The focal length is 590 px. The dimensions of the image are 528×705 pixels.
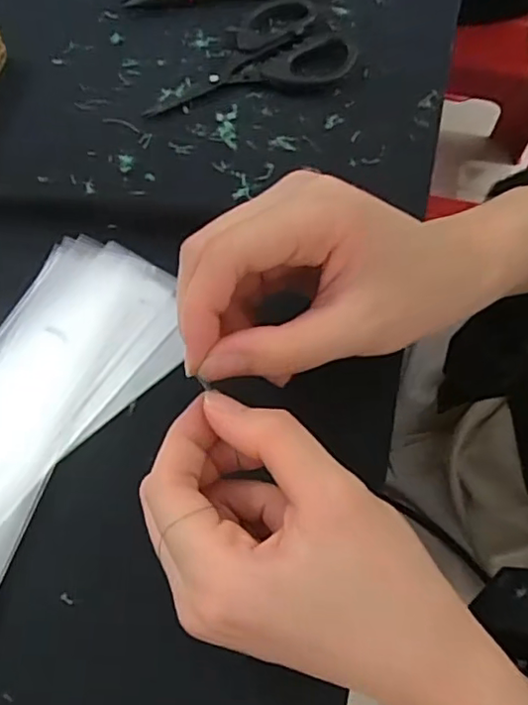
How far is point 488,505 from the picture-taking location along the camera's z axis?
1.316 ft

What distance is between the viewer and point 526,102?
128.6 centimetres

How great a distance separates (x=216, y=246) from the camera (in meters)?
0.190

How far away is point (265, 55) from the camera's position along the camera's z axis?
1.076 ft

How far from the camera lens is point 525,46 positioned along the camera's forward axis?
0.871 meters

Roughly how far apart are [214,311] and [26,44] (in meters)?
0.241

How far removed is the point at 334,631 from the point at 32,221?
0.213 metres

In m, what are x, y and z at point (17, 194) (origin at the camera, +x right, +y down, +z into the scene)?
(-0.116, -0.073, 0.267)

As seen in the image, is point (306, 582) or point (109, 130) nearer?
point (306, 582)

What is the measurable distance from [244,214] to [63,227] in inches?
4.30

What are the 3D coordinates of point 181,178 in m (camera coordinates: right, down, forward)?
(-0.042, -0.084, 0.293)

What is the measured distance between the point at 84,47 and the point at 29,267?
150 millimetres

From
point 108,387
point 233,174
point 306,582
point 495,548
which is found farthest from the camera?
point 495,548

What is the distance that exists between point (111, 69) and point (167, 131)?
2.13 inches

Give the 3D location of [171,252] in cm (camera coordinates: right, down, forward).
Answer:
(-4.3, -4.5, 26.6)

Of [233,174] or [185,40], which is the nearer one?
[233,174]

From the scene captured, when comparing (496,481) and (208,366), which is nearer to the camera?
(208,366)

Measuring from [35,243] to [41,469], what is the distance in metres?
0.105

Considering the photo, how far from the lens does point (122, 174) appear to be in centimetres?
28.8

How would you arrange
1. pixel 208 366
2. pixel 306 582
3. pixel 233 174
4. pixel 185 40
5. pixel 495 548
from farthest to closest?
pixel 495 548
pixel 185 40
pixel 233 174
pixel 208 366
pixel 306 582

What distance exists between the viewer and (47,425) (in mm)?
226

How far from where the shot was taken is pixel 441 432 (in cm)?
48.6

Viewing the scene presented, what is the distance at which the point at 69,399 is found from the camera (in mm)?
232
